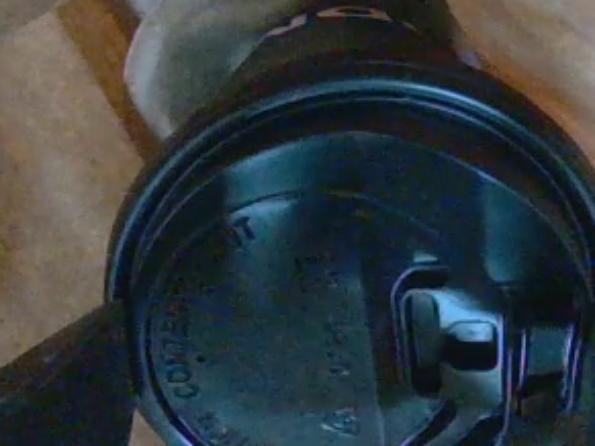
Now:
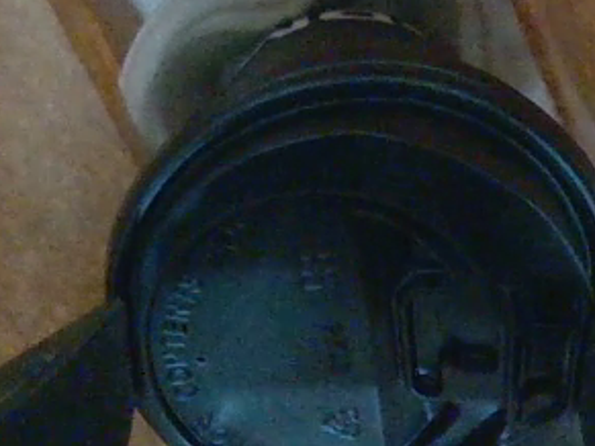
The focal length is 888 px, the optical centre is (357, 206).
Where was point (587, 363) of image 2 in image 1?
on the gripper
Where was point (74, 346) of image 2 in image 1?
on the gripper
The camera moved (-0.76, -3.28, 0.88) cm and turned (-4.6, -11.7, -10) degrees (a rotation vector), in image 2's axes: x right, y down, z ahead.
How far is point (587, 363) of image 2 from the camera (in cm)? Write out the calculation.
In image 1: it moves with the camera, so can't triangulate
Depth by eye ≈ 12.2 cm
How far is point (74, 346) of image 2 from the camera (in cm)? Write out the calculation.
In image 1: it moves with the camera, so can't triangulate
Depth by eye ≈ 11.4 cm
